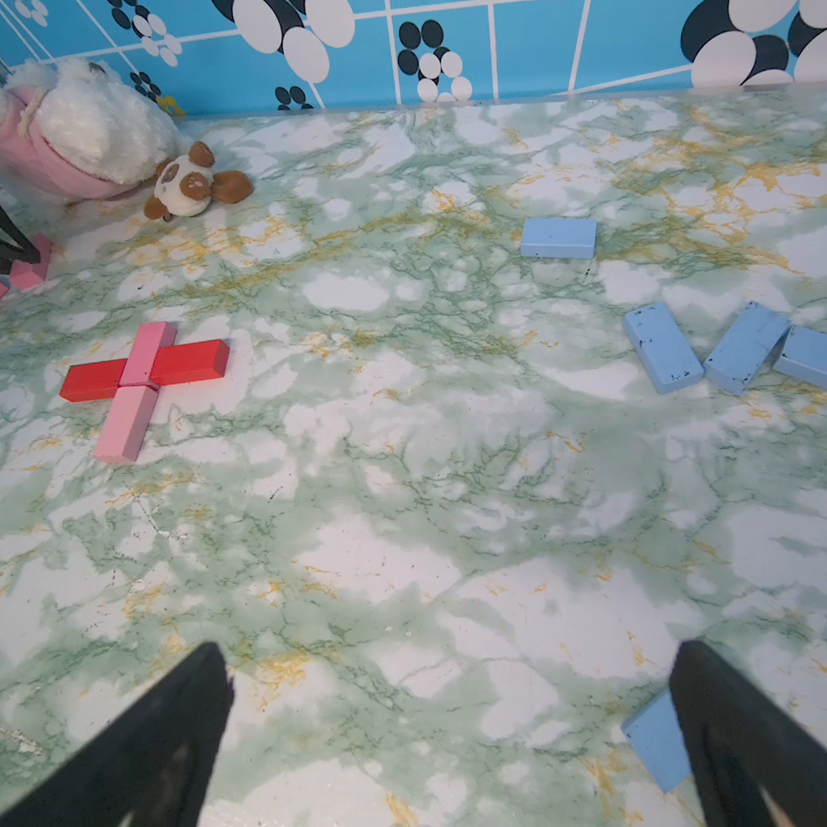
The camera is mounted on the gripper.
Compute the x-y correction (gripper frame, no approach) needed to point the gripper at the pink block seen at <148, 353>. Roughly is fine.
Left by 26 cm, down by 6 cm.
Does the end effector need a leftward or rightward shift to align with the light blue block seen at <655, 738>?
Right.
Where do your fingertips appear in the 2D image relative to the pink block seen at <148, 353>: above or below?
Below.
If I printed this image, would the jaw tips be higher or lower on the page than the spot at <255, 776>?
Higher.
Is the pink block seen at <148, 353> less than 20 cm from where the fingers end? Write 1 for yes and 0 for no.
0
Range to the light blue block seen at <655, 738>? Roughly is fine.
24 cm.
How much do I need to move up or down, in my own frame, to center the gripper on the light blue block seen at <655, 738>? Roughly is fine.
Down by 16 cm.
